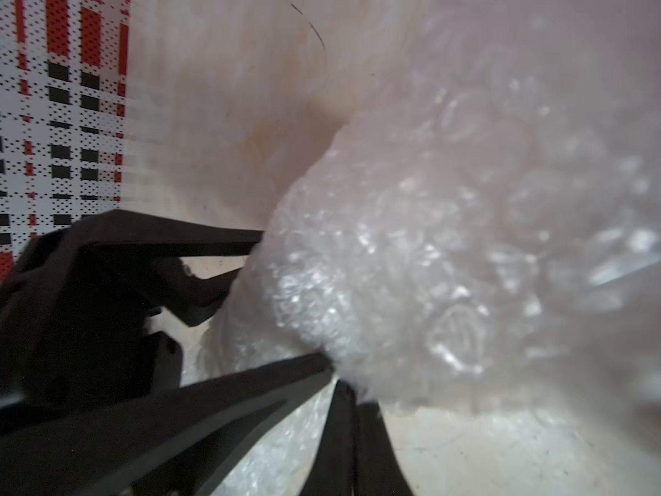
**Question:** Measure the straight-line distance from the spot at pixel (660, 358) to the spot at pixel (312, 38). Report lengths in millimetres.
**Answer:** 208 millimetres

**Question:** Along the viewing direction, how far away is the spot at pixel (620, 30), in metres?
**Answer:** 0.078 metres

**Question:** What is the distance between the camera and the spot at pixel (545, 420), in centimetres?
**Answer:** 9.9 centimetres

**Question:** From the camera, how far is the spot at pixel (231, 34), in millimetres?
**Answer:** 232 millimetres

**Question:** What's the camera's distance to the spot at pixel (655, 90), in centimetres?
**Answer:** 7.4 centimetres

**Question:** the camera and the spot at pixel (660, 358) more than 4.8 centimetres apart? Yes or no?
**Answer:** Yes

